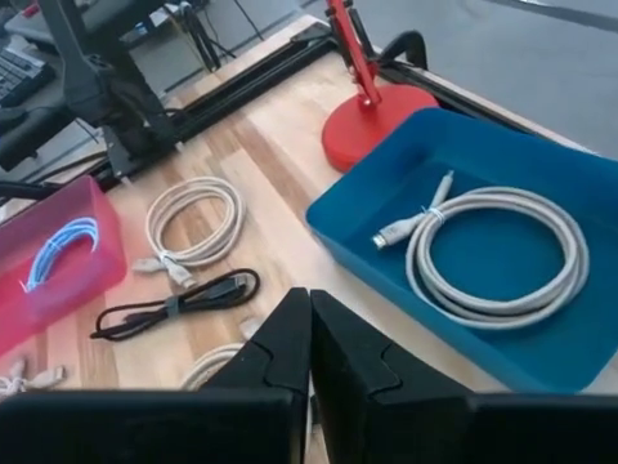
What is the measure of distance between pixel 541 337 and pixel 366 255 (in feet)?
0.55

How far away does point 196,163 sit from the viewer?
65.1 centimetres

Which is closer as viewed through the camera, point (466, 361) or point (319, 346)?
point (319, 346)

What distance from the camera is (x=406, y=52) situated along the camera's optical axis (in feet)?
2.04

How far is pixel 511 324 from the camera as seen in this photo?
0.34m

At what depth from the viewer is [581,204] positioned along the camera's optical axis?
0.39 metres

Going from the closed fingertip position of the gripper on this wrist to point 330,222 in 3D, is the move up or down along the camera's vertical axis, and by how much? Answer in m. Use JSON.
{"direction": "up", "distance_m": 0.029}

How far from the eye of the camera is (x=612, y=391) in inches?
12.10

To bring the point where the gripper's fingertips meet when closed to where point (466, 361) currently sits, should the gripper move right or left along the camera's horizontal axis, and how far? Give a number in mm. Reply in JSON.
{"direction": "right", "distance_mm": 125}

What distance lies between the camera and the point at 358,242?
0.45 meters

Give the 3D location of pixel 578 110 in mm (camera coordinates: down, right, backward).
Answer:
(-460, 1013, -1669)

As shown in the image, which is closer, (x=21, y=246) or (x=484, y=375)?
(x=484, y=375)

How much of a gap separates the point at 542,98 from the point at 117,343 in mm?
1862

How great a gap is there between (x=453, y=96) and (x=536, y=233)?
215 mm

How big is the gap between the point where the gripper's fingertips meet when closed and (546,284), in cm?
32.3

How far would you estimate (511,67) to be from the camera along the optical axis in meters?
1.95

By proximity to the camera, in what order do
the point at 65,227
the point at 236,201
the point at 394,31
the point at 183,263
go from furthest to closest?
the point at 394,31 > the point at 65,227 > the point at 236,201 > the point at 183,263

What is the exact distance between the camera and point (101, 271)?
508 millimetres

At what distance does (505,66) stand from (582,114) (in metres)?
0.46

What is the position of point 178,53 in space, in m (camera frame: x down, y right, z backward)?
(-1.363, -1.004, -3.108)

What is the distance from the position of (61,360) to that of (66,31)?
0.44 metres

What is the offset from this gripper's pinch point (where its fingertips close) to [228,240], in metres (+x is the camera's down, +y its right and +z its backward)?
(-0.009, -0.102, -0.406)

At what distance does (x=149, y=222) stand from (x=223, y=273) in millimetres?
158

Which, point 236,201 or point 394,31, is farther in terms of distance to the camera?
point 394,31

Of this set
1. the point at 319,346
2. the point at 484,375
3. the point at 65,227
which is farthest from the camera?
the point at 65,227

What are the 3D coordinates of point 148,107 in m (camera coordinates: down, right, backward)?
(-0.213, -0.276, -0.694)

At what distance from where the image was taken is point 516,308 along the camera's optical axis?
342 millimetres
